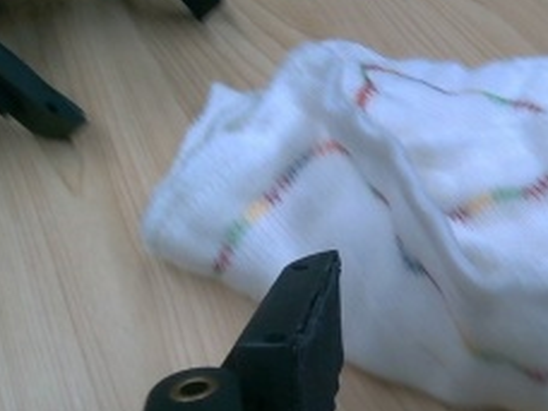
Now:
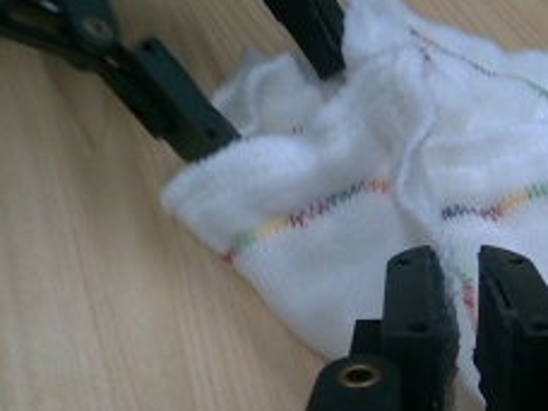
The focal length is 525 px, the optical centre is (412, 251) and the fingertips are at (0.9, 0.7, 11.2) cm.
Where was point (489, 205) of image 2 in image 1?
[457, 206]
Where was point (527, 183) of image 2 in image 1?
[494, 186]
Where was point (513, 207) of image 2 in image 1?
[479, 209]
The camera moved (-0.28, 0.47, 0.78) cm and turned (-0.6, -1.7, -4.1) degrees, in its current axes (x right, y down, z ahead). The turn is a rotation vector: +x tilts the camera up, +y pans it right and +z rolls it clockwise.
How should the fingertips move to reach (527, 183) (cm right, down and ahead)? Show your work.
Match in image 1: (494, 186)
Lens distortion: small
Without the rotation = (494, 186) rotated by (0.6, 1.7, 4.1) degrees = (515, 187)
Shift in x = 515 - 527 = -12 px
Pixels from centre = 515 - 412 = 103 px
Depth = (focal length * move right - pixels from centre * move ahead) / shift = (525 * (-0.28) - 103 * 0.78) / (-12) = (-147 - 80.34) / (-12) = -227.34 / (-12) = 18.9 cm
Right of the camera = (x - centre x) * depth / focal length = (527 - 412) * 18.9 / 525 = 4.1 cm
Down from the camera = (y - centre y) * depth / focal length = (183 - 251) * 18.9 / 525 = -2.4 cm
From the fingertips = (right, down, depth) - fingertips = (4.1, -2.4, 18.9) - (0.9, 0.7, 11.2) = (3.2, -3.1, 7.7) cm
Between the fingers? no
